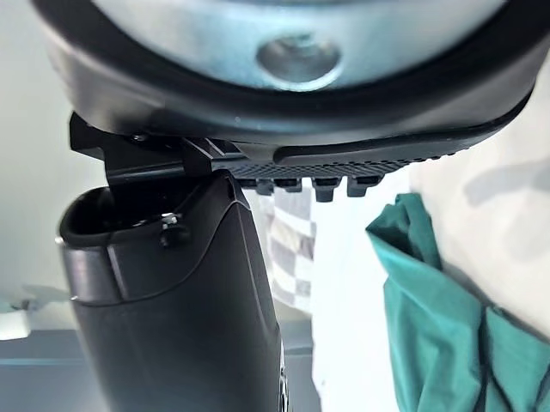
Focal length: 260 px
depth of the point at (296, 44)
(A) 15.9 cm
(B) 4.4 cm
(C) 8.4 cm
B
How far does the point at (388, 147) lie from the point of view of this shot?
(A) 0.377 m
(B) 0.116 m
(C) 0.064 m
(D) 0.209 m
C
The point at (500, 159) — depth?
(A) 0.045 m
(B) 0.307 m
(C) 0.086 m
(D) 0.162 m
D
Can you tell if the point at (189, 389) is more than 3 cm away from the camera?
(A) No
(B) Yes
B
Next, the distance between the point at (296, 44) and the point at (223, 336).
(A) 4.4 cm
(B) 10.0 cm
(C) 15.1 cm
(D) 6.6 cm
D
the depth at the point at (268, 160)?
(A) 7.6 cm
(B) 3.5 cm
A
